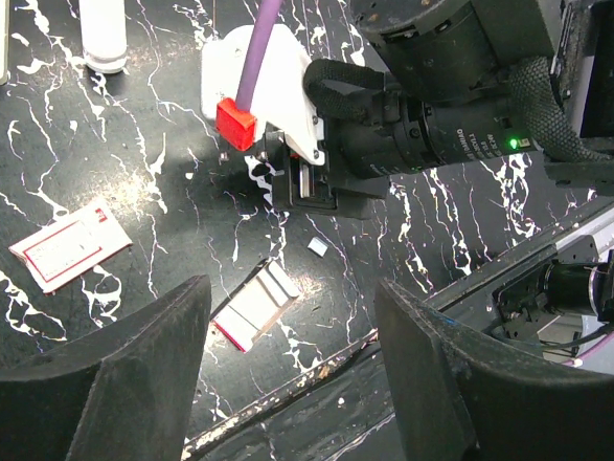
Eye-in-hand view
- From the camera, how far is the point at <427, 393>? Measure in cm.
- The point at <427, 393> sits about 9.1 cm away.
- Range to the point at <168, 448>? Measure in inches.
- Roughly 4.2 in.
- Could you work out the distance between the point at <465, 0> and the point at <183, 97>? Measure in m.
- Roughly 0.249 m in a straight line.
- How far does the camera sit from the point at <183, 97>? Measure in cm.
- 33.6 cm, roughly.
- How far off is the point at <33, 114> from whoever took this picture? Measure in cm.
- Roughly 28.8 cm from the viewpoint.
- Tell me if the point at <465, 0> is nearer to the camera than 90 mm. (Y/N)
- N.
